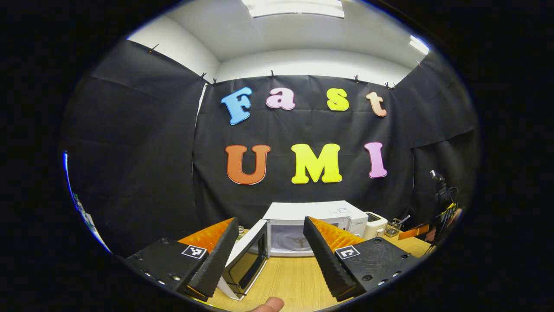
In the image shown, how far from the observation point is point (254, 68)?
1.26 m

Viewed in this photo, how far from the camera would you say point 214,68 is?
1399 millimetres

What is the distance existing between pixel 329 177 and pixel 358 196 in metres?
0.26

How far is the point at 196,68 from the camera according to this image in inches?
44.15

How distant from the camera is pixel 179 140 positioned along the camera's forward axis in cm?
76.1

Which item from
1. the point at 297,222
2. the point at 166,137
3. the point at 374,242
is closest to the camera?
the point at 374,242

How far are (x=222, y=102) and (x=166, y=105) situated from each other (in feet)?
1.56

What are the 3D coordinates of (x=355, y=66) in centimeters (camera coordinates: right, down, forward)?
(88.1, -113.5, 99.9)

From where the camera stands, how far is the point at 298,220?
0.42m

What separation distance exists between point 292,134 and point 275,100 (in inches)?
13.48

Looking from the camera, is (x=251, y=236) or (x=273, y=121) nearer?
(x=251, y=236)

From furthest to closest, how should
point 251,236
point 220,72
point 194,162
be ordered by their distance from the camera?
point 220,72 > point 194,162 > point 251,236

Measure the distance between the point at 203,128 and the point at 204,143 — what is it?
0.14m

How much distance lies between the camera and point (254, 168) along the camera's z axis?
35.22 inches

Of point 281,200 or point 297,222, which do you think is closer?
point 297,222

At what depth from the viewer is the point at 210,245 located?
0.251ft

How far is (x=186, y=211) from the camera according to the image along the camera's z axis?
0.73 m

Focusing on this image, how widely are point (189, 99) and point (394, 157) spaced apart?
1642mm

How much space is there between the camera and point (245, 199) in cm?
84.0

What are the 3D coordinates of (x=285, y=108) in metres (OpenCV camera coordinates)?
(0.077, -0.415, 0.967)

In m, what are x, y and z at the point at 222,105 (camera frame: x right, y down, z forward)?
(-0.431, -0.481, 1.002)

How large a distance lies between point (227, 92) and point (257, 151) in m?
0.66

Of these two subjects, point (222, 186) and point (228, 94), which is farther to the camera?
point (228, 94)
